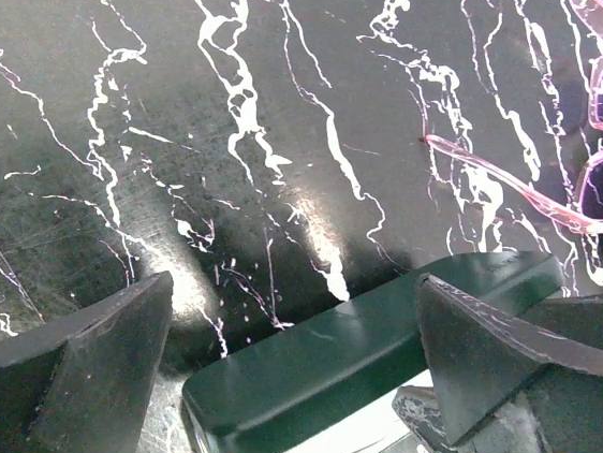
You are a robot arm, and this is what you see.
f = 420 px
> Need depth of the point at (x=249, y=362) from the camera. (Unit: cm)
16.1 cm
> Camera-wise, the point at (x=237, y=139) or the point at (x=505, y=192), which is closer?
the point at (x=237, y=139)
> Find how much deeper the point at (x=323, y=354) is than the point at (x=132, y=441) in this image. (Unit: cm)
3.5 cm
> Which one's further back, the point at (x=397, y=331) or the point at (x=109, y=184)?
the point at (x=109, y=184)
